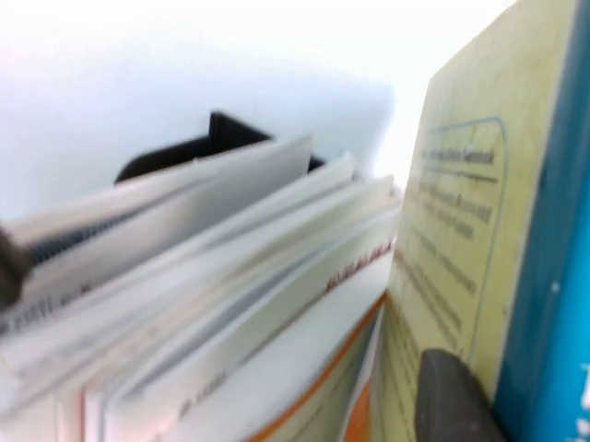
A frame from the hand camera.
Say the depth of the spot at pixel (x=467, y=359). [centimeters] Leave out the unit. 10.2
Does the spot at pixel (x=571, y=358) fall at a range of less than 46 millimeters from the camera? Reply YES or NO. NO
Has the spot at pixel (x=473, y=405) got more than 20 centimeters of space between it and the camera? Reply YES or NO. NO
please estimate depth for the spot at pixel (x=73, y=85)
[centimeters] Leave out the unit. 49.7
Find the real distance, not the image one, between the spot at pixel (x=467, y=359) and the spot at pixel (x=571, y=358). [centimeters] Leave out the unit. 3.2
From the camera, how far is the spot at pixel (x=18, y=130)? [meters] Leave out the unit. 0.526
